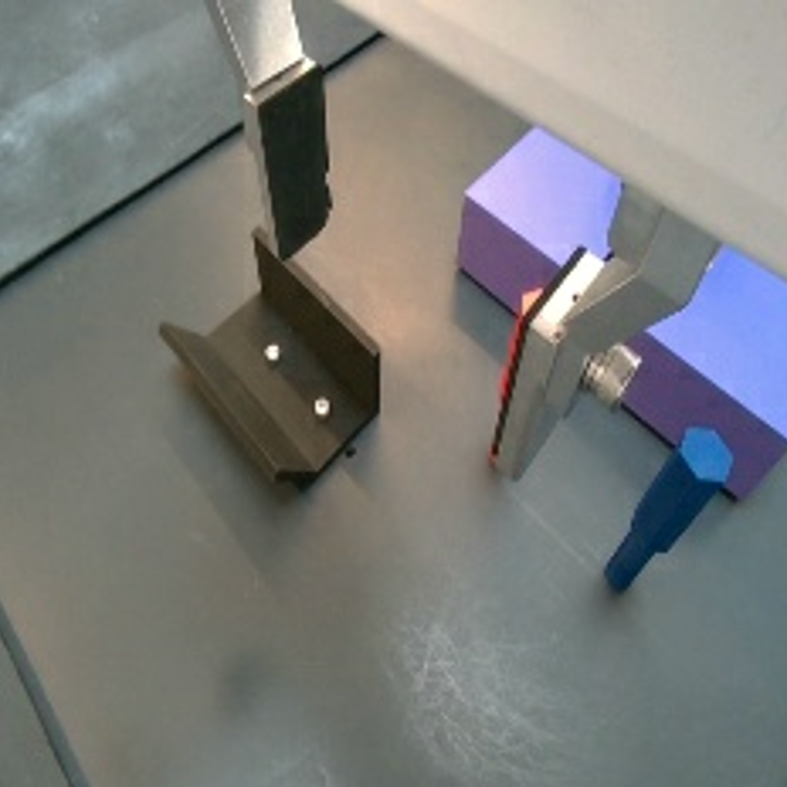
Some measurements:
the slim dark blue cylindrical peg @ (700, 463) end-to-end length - 0.097m
